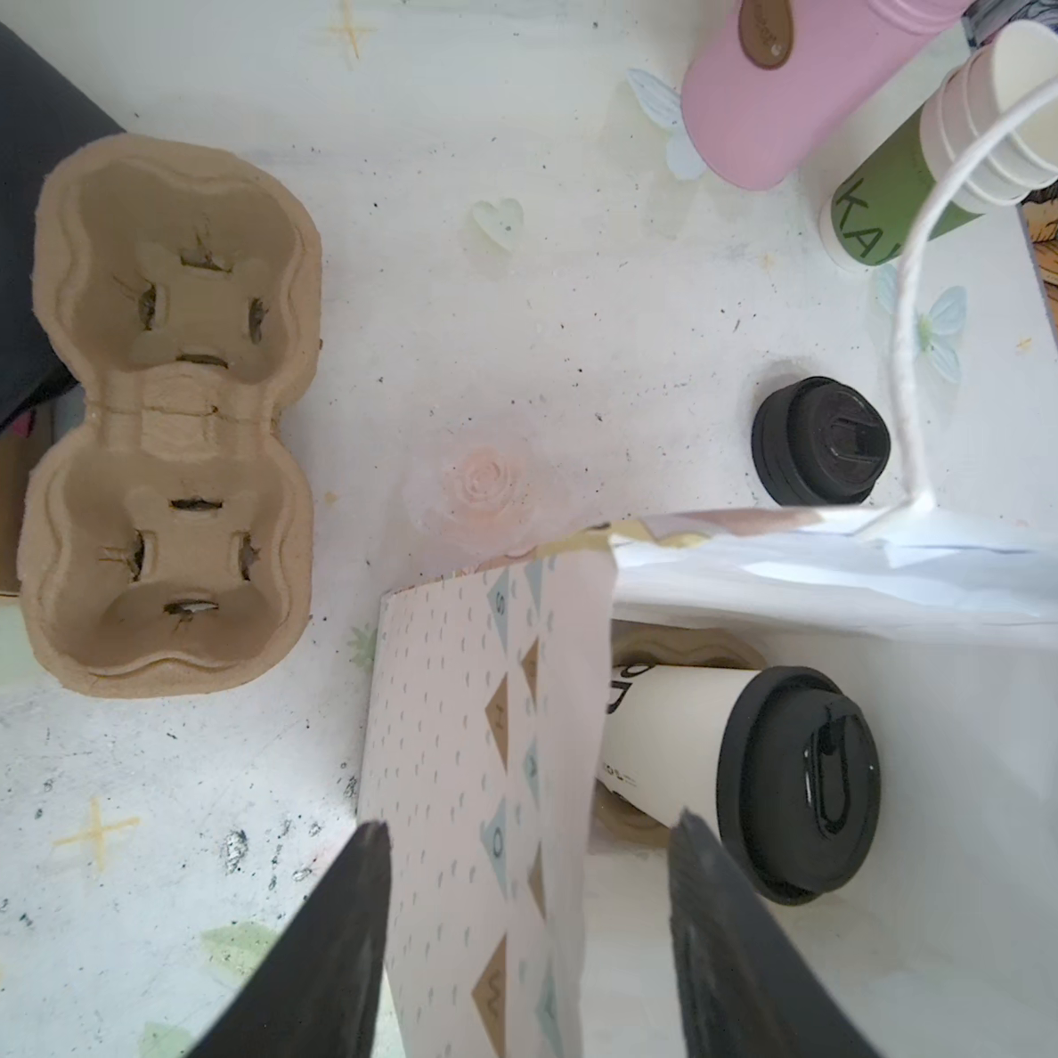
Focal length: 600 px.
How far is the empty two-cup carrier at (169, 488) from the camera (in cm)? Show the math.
Physical size ≈ 21.5 cm
Opposite edges: (159, 696), (186, 144)
Apparent size = √((186 - 159)² + (696 - 144)²) = 553 px
Distance = focal length × physical size / apparent size = 600 × 21.5 / 553 = 23.3 cm
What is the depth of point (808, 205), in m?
0.471
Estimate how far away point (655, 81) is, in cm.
43.6
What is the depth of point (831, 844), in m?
0.235
